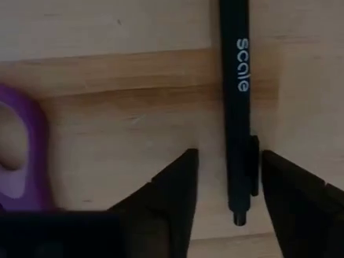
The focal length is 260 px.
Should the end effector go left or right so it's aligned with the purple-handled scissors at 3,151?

left

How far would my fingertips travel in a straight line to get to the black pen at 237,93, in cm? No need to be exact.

3

